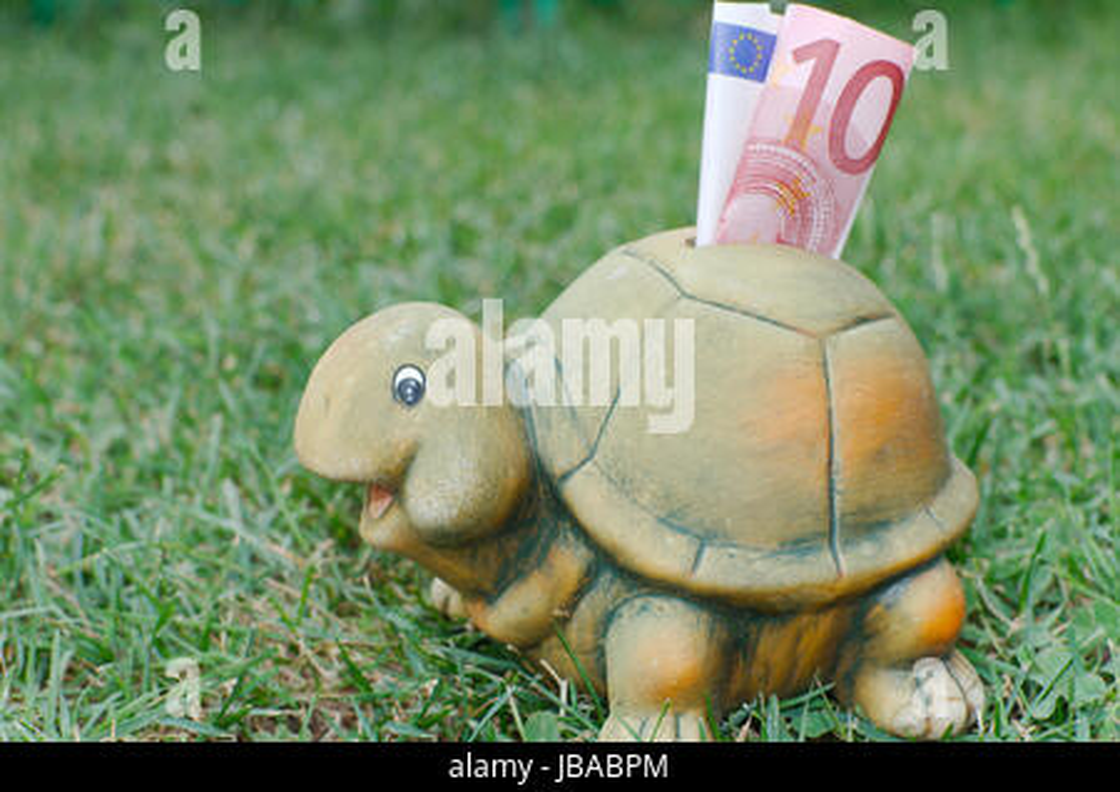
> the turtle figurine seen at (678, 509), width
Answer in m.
0.080 meters
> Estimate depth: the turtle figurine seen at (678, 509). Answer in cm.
26.1 centimeters
